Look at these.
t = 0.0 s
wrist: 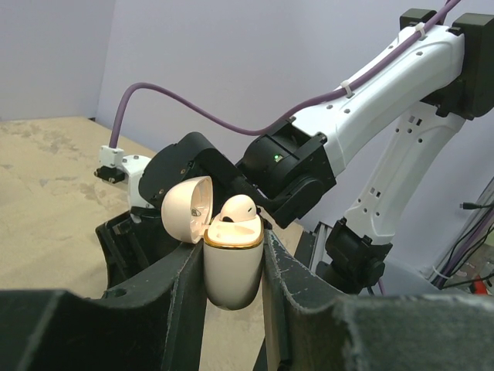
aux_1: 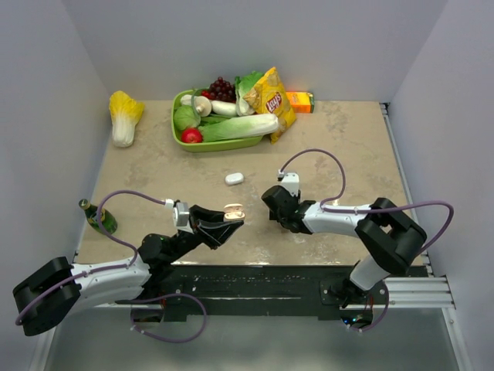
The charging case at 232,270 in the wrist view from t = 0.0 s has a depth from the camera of one hundred three millimetres.
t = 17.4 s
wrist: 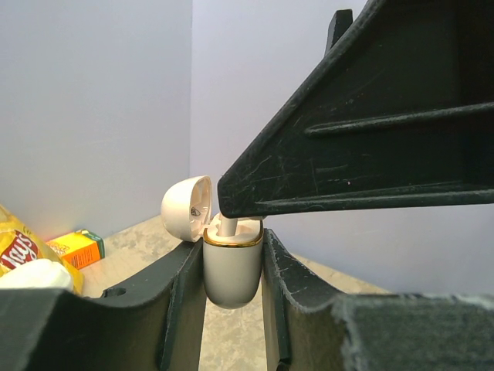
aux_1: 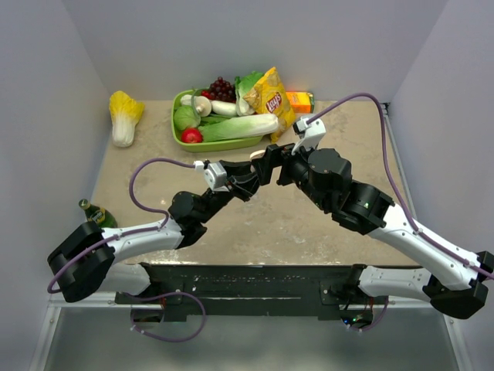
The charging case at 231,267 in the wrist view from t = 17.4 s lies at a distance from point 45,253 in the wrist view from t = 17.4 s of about five hundred eighteen millimetres.
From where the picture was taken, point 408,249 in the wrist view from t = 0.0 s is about seven hundred thirty-one millimetres away.
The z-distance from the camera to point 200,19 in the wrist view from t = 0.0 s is seven hundred thirty-seven millimetres.
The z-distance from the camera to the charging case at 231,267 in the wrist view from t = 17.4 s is one hundred six millimetres.
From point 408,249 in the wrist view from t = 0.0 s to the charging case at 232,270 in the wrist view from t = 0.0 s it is seven hundred forty-eight millimetres.
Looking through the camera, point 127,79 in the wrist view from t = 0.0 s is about eight hundred forty-six millimetres away.
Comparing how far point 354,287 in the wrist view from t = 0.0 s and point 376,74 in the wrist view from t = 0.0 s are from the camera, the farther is point 354,287 in the wrist view from t = 0.0 s.
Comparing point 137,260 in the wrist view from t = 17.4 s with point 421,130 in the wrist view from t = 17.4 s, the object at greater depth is point 137,260 in the wrist view from t = 17.4 s.
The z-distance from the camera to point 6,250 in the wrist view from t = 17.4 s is four hundred twenty-two millimetres.
